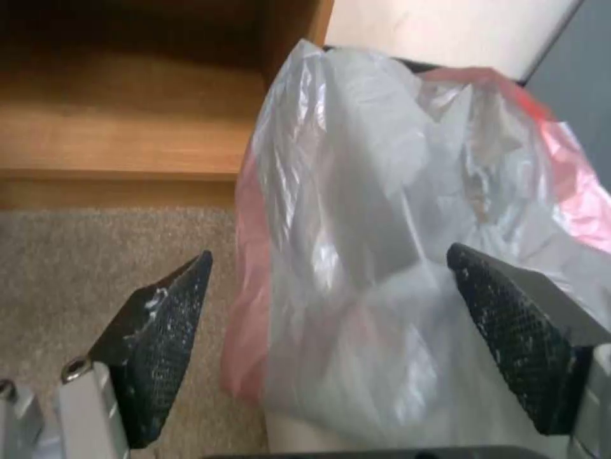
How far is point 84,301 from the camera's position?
373 millimetres

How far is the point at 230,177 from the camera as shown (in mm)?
441

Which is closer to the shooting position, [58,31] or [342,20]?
[58,31]

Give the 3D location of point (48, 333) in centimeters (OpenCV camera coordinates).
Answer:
(-29.3, 8.4, 35.0)

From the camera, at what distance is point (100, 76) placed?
17.51 inches

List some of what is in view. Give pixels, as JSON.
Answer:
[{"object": "trash can", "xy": [305, 437]}, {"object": "bag", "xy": [382, 224]}]

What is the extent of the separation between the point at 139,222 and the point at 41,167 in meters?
0.12

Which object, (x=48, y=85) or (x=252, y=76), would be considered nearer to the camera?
(x=48, y=85)

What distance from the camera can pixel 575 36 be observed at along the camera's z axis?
0.58 metres

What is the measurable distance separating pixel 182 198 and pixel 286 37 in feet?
0.76

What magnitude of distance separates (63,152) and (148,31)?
0.761 ft

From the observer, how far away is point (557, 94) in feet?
2.07

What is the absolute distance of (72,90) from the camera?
1.377 ft

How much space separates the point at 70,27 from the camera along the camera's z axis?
471mm

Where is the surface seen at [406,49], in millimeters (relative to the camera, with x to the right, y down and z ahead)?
(206, -281, 624)

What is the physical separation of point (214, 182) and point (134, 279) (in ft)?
0.47

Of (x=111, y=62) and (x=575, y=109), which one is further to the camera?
(x=575, y=109)

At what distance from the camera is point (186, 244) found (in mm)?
441
